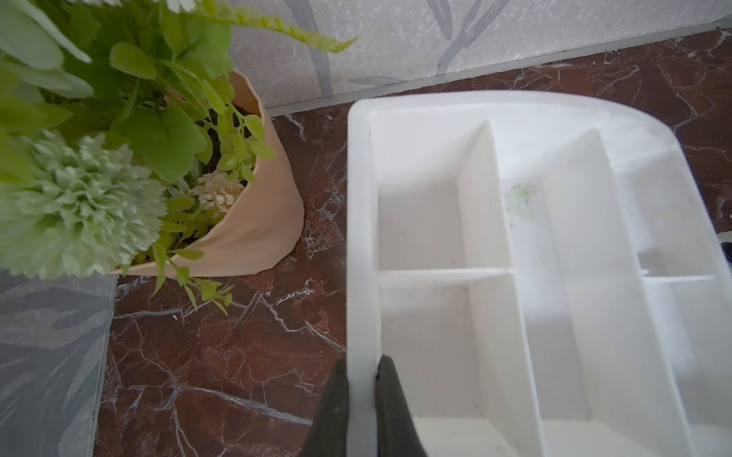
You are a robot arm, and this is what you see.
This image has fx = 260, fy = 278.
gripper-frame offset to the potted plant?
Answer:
105 mm left; 53 mm up; 58 mm forward
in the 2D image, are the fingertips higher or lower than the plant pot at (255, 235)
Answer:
lower
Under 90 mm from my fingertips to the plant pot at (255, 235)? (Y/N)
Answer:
N
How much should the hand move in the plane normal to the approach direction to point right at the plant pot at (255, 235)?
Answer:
104 mm left; 29 mm down
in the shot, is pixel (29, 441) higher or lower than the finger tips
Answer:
lower
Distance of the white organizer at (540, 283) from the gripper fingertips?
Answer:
121 mm
